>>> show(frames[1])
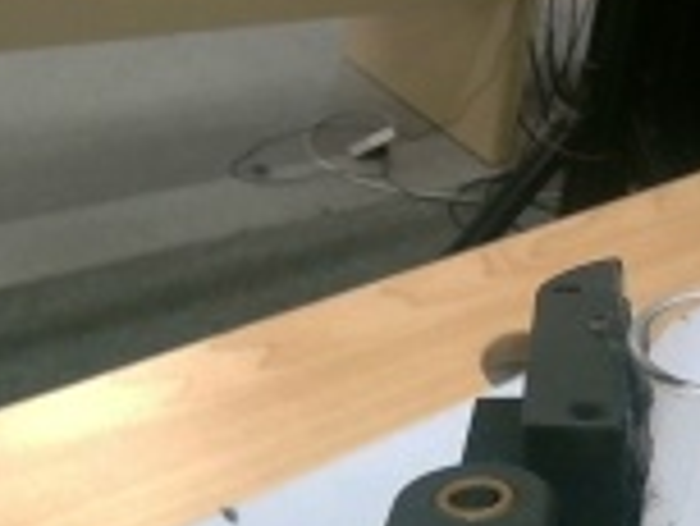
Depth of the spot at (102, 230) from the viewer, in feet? 5.6 feet
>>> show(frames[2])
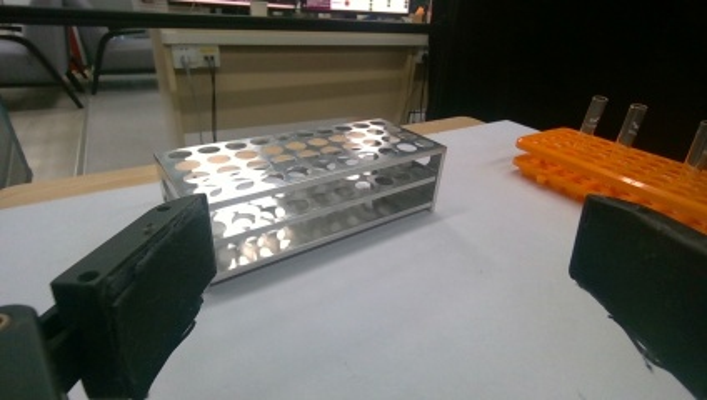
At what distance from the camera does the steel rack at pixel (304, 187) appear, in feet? 0.9 feet
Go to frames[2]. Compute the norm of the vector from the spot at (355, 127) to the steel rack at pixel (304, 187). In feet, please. 0.5 feet
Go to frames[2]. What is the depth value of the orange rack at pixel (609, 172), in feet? 1.3 feet
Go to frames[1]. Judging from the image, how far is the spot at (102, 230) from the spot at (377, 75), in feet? 2.5 feet
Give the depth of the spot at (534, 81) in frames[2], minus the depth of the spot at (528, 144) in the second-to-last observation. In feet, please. -1.9 feet
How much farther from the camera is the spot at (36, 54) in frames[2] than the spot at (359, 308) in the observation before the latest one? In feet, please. 7.7 feet
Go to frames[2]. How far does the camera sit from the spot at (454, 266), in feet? 1.0 feet
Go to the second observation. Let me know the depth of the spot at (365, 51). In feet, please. 5.8 feet
